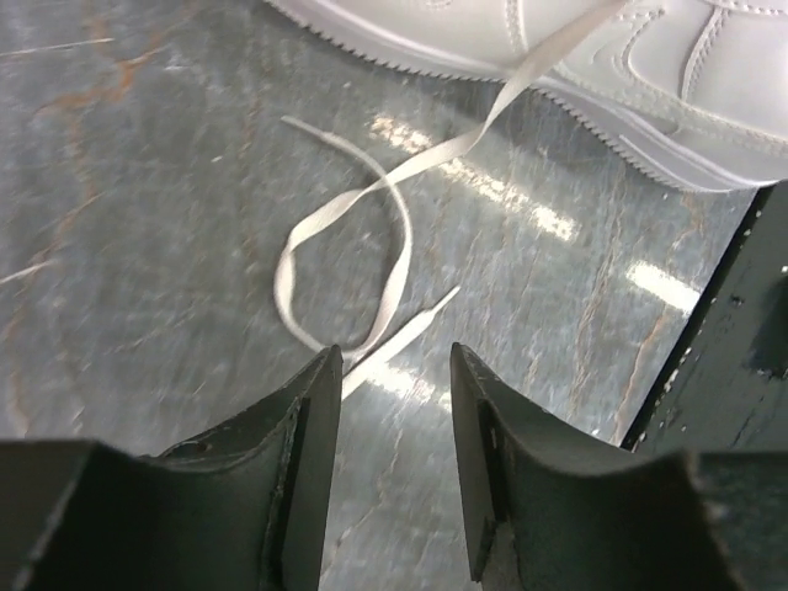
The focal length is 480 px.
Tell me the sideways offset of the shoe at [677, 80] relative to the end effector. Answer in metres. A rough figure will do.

right 0.09

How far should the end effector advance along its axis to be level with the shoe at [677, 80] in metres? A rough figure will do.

0.07

